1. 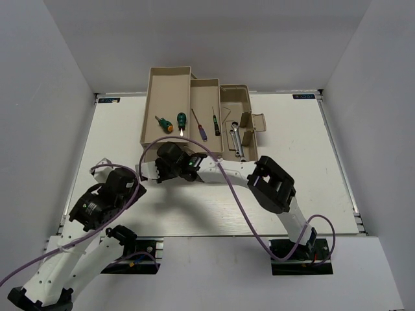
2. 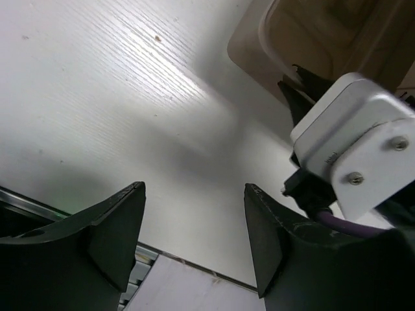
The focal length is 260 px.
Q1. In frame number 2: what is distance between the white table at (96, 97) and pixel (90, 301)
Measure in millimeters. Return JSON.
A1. {"result_mm": 218}

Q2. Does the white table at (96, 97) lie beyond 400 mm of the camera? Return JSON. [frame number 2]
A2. {"result": false}

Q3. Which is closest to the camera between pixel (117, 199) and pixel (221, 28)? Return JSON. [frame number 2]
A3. {"result": "pixel (117, 199)"}

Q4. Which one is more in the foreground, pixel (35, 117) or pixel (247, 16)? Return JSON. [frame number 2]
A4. {"result": "pixel (35, 117)"}

